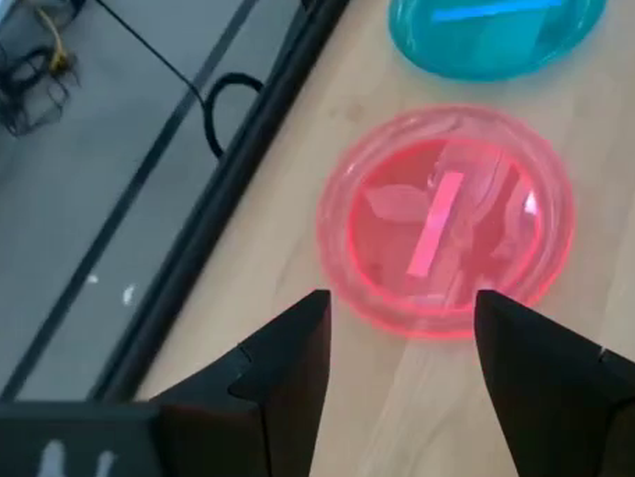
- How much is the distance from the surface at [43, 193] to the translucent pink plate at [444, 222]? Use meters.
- approx. 1.958 meters
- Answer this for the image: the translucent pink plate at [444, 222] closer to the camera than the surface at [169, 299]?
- yep
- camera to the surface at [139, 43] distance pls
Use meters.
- approx. 2.029 meters
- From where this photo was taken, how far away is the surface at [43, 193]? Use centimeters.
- approx. 185.9 centimeters
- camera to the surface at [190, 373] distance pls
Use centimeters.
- approx. 29.8 centimeters
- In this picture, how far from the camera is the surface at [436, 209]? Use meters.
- approx. 0.277 meters
